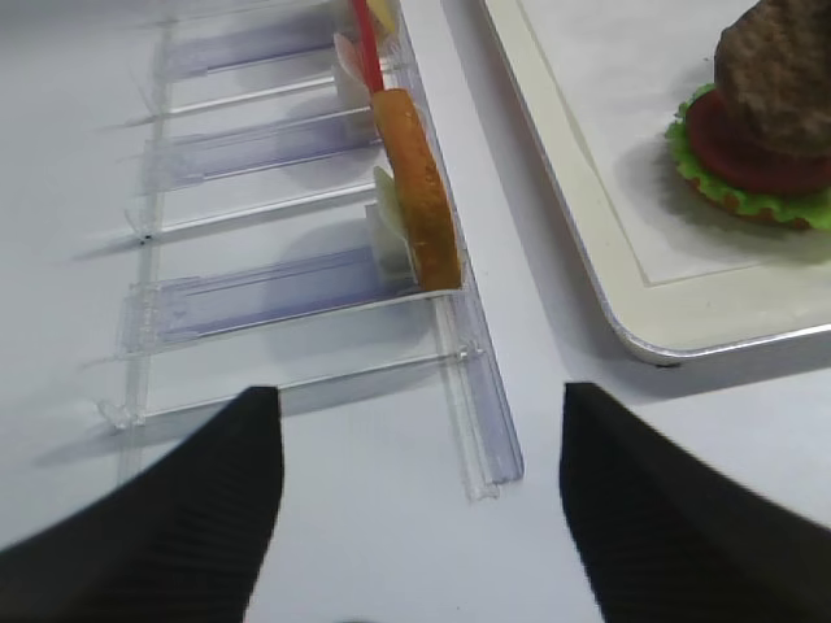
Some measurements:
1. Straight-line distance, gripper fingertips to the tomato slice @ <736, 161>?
0.302 m
